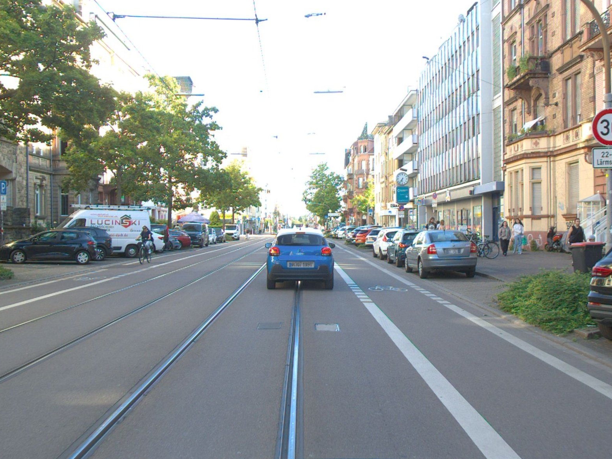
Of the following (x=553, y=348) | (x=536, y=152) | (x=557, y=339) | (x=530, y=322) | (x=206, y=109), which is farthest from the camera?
(x=206, y=109)

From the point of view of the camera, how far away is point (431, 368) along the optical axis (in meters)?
7.10

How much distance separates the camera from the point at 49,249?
27.5 m

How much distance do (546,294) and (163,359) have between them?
686cm

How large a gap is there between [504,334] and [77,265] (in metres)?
22.8

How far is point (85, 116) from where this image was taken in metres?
22.8

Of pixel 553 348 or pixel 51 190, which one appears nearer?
pixel 553 348

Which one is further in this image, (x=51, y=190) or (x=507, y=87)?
(x=51, y=190)

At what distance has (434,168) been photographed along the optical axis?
2322 inches

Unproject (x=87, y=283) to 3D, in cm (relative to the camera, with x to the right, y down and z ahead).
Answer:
(-643, 153, 1877)

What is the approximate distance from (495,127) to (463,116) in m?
5.64

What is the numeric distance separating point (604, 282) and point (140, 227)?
28778mm

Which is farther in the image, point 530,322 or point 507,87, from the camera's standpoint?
point 507,87

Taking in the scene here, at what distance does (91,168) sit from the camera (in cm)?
3328

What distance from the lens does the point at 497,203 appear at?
42.3m

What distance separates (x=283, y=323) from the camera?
1004cm

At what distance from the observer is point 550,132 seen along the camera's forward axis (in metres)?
31.1

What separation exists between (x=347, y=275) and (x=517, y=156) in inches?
650

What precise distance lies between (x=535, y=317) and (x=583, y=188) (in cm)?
1971

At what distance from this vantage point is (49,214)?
143 ft

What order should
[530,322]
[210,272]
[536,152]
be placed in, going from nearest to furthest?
[530,322]
[210,272]
[536,152]

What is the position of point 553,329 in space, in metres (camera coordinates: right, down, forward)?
(3.87, 1.49, 9.79)

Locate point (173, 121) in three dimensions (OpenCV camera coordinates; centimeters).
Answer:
(-1012, -783, 4829)
